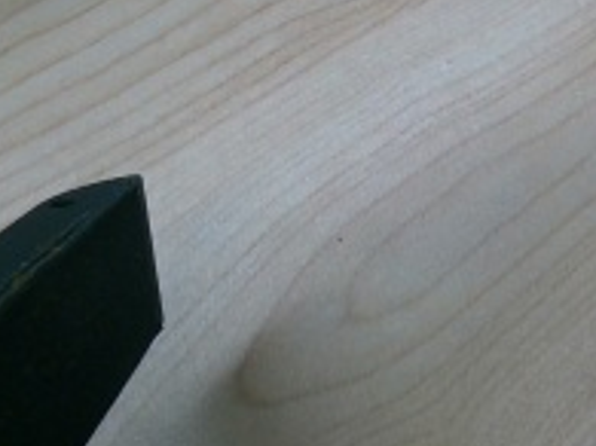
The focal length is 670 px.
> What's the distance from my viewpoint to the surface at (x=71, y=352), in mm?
75 mm
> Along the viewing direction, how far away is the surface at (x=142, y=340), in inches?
3.5 in
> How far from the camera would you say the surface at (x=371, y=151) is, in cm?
12.0 cm
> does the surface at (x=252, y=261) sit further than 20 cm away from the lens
no
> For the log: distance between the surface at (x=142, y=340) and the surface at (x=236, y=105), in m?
0.056 m
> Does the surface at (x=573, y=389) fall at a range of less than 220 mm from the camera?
yes
